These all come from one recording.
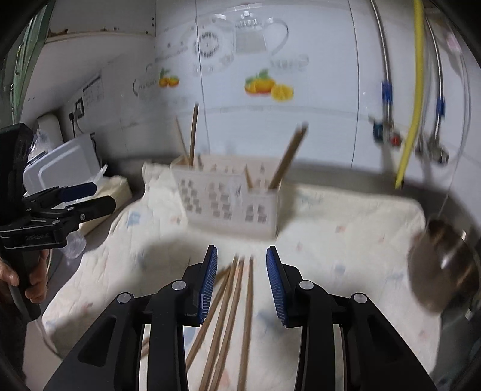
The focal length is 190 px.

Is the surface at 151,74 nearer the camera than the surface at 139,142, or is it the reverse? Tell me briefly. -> Looks like the surface at 151,74.
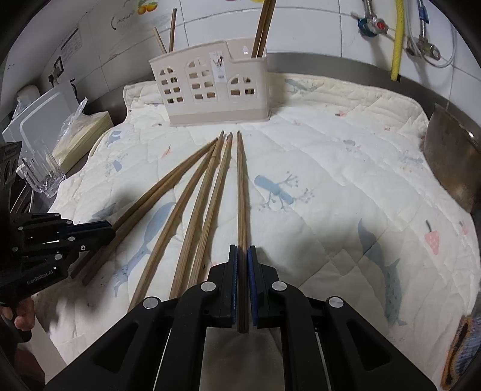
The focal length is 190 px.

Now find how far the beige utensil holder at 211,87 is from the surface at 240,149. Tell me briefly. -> Roughly 126 mm in a straight line.
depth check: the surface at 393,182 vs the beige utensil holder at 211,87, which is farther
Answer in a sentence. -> I think the beige utensil holder at 211,87.
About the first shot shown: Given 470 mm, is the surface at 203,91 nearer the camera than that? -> Yes
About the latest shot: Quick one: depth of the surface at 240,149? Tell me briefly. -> 218 mm from the camera.
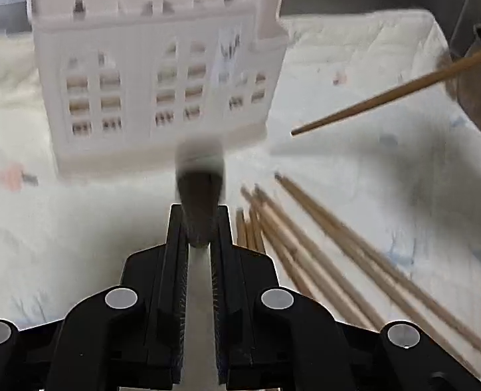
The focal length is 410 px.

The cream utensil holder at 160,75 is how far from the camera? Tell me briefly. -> About 262 mm from the camera.
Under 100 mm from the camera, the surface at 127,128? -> No
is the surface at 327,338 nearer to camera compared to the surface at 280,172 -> Yes
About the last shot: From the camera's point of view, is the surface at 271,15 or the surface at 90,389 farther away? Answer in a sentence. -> The farther one is the surface at 271,15.
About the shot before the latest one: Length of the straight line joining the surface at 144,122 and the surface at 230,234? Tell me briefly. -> 369 mm or so.
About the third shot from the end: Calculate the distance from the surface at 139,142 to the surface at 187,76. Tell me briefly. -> About 261 mm.
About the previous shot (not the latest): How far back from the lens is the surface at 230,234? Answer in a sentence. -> The surface at 230,234 sits about 144 mm away.
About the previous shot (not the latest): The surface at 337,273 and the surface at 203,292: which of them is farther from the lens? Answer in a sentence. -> The more distant is the surface at 337,273.
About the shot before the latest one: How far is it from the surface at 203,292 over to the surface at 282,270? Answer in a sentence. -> I'd say 65 mm.
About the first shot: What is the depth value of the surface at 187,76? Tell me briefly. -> About 340 mm from the camera.
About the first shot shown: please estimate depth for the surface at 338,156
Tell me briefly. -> About 340 mm from the camera.
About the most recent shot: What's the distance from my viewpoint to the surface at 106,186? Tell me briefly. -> Looks like 311 mm.
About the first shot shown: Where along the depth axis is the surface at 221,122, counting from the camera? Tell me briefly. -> About 385 mm.
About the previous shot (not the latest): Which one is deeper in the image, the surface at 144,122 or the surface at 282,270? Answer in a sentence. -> The surface at 144,122 is farther.
